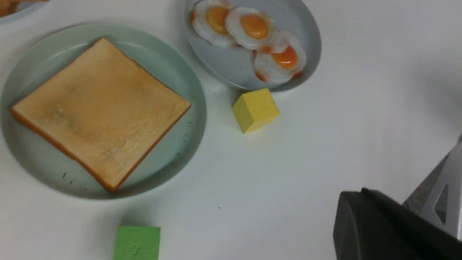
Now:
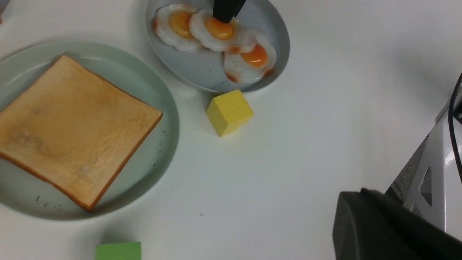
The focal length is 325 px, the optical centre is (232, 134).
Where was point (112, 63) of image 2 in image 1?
[146, 50]
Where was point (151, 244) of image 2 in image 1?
[168, 231]
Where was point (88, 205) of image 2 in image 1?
[113, 186]
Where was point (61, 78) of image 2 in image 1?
[98, 60]
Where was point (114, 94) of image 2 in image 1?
[146, 81]
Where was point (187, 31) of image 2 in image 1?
[222, 27]
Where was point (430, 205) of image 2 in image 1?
[443, 223]
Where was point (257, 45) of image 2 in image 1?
[288, 47]
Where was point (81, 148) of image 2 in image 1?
[111, 130]
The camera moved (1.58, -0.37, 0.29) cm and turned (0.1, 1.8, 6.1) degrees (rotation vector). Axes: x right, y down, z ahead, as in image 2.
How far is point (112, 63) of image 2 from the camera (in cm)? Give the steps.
In image 1: (146, 50)
Lens distortion: small
With the camera's turn undone = (146, 50) rotated by (-0.1, -1.8, -6.1) degrees = (127, 60)
Shift in x = 127 − 112 = 15 px
Pixels from centre = 127 − 232 = -105 px
Depth = (focal length × move right − pixels from centre × move ahead) ÷ shift = (325 × 1.58 − (-105) × 0.29) ÷ 15 = (513.5 − (-30.45)) ÷ 15 = 543.95 ÷ 15 = 36.3 cm
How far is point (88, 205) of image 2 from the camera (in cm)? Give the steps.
In image 1: (113, 186)
Lens distortion: small
With the camera's turn undone = (113, 186) rotated by (-0.1, -1.8, -6.1) degrees = (108, 200)
Shift in x = 108 − 88 = 20 px
Pixels from centre = 108 − 232 = -124 px
Depth = (focal length × move right − pixels from centre × move ahead) ÷ shift = (325 × 1.58 − (-124) × 0.29) ÷ 20 = (513.5 − (-35.96)) ÷ 20 = 549.46 ÷ 20 = 27.5 cm
